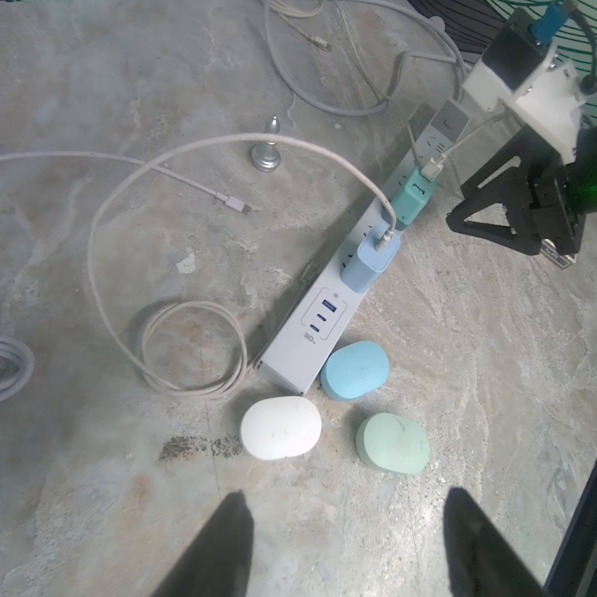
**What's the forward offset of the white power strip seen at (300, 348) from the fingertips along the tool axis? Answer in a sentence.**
The along-axis distance from the fingertips to the white power strip seen at (300, 348) works out to 17.3 centimeters.

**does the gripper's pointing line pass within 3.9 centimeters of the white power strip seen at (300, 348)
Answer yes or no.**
No

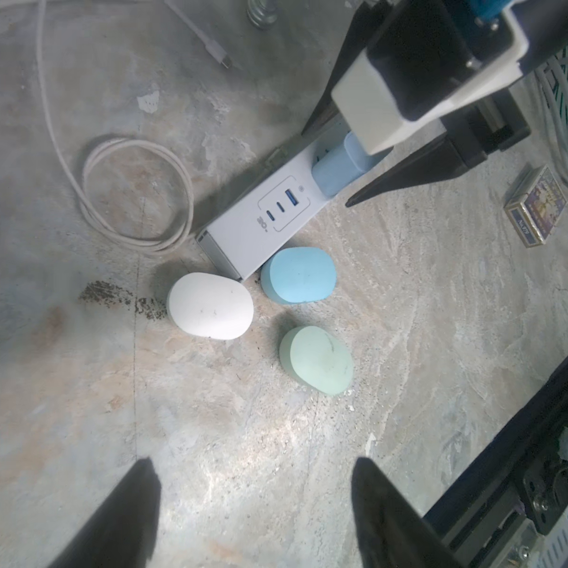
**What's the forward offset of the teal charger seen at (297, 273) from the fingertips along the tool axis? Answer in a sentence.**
The along-axis distance from the fingertips to the teal charger seen at (297, 273) works out to 15.7 centimeters.

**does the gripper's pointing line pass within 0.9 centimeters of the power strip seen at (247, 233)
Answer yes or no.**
No

